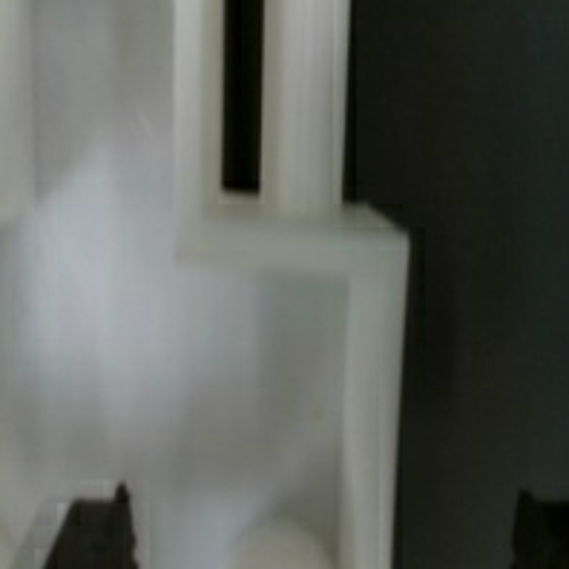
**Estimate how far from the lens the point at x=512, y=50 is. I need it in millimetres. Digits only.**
94

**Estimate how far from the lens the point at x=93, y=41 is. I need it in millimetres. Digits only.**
87

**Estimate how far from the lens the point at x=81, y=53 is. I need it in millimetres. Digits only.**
87

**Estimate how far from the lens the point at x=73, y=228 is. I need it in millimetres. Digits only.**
90

